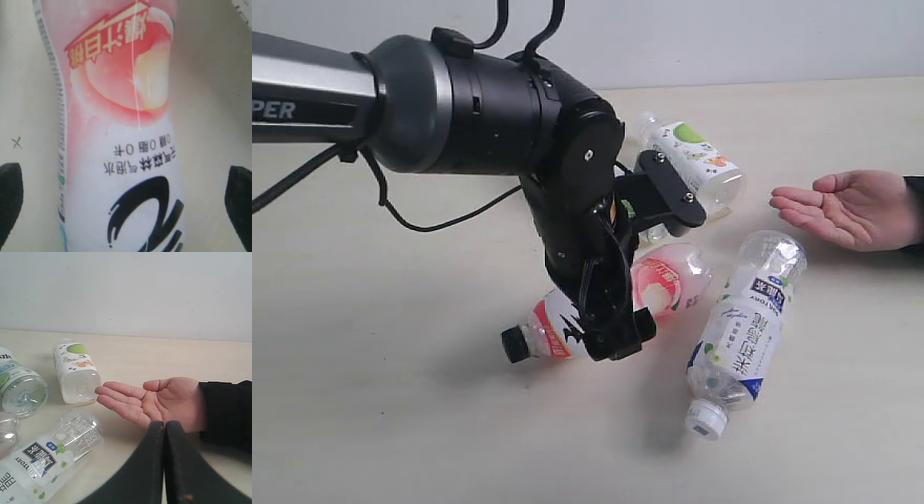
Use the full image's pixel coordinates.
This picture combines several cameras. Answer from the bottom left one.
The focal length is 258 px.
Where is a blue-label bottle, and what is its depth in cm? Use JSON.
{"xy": [44, 459], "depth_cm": 26.8}
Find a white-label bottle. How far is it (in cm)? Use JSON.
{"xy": [75, 370], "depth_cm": 41.1}
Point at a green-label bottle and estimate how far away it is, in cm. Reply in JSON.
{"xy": [20, 391], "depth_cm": 38.0}
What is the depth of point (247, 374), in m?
0.556
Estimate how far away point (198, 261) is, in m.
0.583
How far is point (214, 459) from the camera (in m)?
0.357
